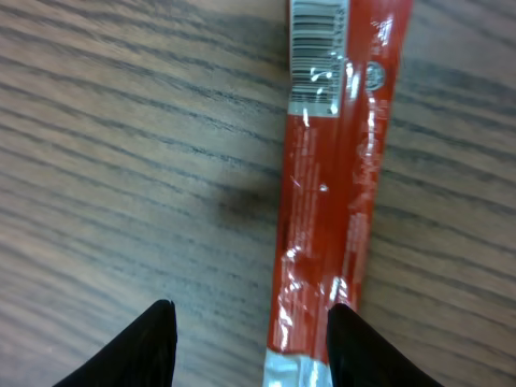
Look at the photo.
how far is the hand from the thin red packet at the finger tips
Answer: 85 millimeters
